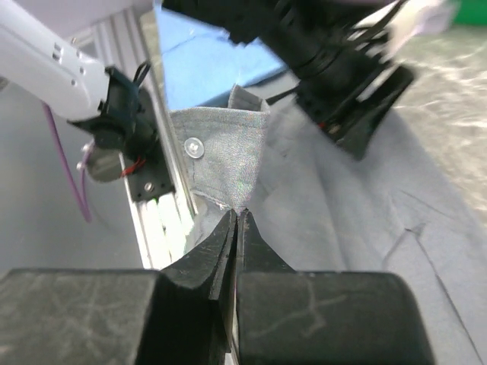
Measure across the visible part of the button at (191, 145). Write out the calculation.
Real size ≈ 1.2 cm
Edges: (186, 140), (201, 155)
Size in pixels = √((201 - 186)² + (155 - 140)²) = 21 px
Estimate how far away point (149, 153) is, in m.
0.479
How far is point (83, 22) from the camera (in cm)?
58.2
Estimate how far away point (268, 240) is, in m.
0.413
